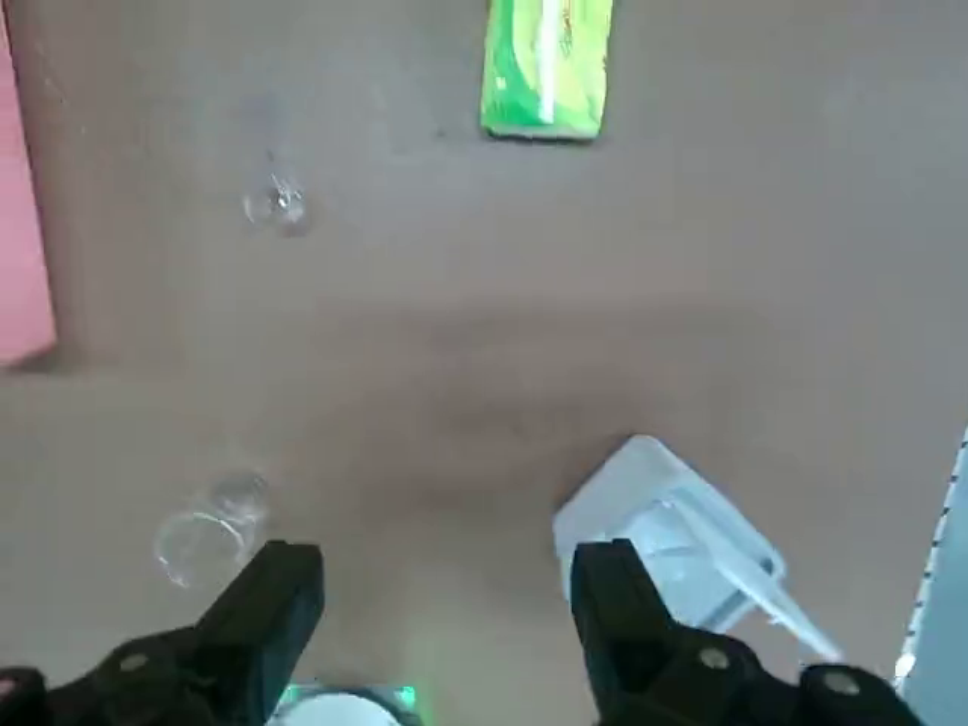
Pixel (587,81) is 6 centimetres above the work surface.
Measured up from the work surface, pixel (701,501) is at 12 centimetres.
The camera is 55 centimetres above the work surface.
